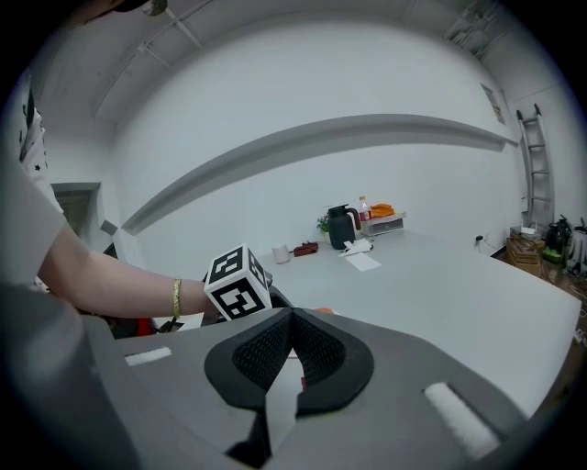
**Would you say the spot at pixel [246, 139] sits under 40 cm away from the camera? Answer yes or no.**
No

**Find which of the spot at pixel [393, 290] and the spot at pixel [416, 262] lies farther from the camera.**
spot at pixel [416, 262]

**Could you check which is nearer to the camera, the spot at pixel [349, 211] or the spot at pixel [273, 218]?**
spot at pixel [349, 211]

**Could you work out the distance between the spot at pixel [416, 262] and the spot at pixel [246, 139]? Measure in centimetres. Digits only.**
100.9

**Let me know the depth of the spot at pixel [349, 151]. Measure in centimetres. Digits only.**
78.3

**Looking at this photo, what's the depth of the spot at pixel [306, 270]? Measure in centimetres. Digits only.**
55.7

